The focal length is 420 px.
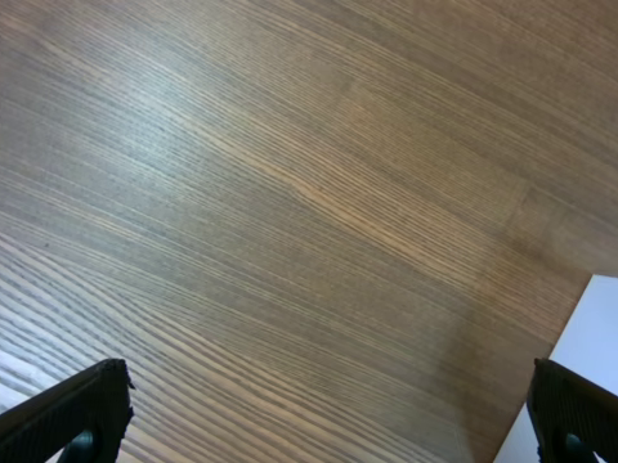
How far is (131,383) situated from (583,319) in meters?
0.339

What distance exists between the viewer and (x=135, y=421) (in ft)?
0.994

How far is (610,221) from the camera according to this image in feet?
1.076

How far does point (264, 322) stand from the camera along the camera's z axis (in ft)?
1.013

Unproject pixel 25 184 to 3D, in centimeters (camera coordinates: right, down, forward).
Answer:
(-19.7, -3.3, 29.8)

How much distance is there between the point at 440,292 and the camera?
1.043 ft

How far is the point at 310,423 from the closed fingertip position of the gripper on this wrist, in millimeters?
242

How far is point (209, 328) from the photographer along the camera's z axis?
30.6 cm

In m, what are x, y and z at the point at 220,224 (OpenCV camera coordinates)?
(-0.064, -0.005, 0.307)

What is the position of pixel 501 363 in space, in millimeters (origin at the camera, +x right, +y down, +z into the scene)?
(152, 104, 321)

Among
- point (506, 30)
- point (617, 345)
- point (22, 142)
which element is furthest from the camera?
point (506, 30)

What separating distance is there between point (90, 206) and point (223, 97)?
122 mm

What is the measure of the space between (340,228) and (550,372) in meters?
0.232

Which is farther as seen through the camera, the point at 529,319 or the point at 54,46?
the point at 529,319

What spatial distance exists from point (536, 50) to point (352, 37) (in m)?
0.150

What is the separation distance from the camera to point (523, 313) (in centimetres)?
32.2

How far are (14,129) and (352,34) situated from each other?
249 mm

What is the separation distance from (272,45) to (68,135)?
158mm

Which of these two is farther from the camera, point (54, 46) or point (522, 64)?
point (522, 64)

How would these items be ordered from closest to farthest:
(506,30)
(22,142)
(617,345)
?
(617,345)
(22,142)
(506,30)

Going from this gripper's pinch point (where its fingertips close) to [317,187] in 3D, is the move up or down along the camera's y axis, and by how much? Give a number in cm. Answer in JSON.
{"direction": "up", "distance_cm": 6.7}

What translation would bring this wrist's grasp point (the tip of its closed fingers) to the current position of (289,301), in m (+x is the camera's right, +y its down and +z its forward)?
(-0.019, 0.018, 0.215)

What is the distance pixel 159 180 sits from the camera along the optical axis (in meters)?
0.304

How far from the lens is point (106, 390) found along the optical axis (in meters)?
0.088

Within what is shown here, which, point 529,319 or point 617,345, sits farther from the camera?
point 529,319

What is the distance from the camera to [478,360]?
0.320 m

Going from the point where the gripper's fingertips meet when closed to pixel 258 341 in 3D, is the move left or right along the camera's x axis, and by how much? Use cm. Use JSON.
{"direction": "left", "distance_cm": 4.1}
